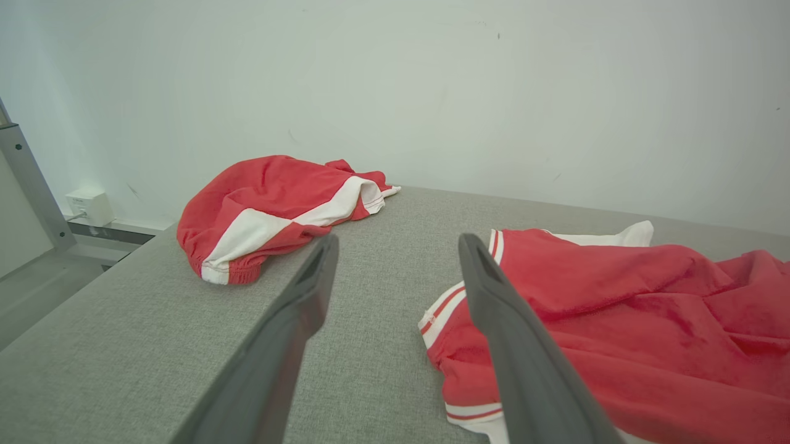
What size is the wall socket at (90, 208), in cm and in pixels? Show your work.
True size ≈ 10.5 cm
Opposite edges: (83, 188), (97, 226)
Size in the image = √((97 - 83)² + (226 - 188)²) = 40 px
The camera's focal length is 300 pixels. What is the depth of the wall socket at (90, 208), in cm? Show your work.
Depth = focal length · true size / size in the image = 300 · 10.5 / 40 = 78.8 cm
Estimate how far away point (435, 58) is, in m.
0.562
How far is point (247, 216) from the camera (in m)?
0.264
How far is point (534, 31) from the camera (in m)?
0.526
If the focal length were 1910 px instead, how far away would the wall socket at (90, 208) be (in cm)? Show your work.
Depth = focal length · true size / size in the image = 1910 · 10.5 / 40 = 501.4 cm
